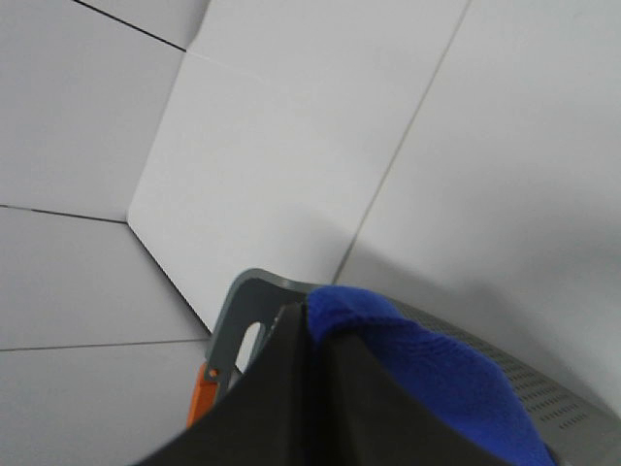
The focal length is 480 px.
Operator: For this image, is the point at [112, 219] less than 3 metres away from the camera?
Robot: Yes
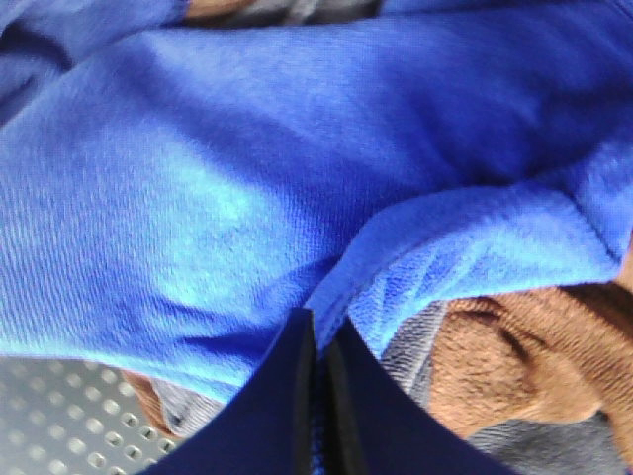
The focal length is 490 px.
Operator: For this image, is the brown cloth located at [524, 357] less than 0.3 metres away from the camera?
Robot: Yes
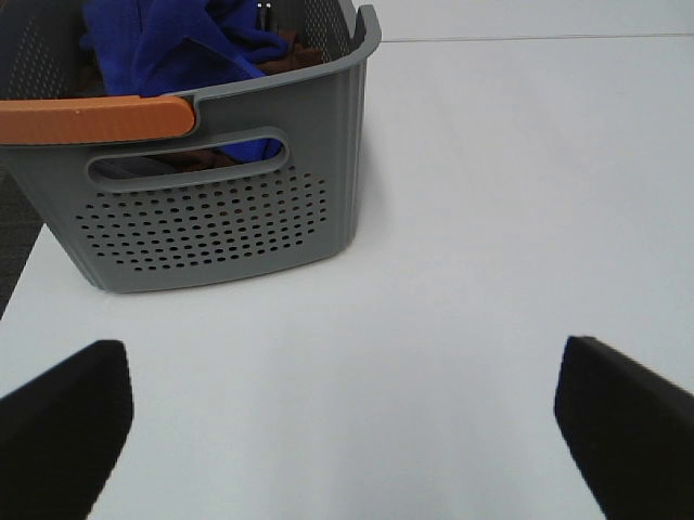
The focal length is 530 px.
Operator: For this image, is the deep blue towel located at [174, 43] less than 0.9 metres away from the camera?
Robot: Yes
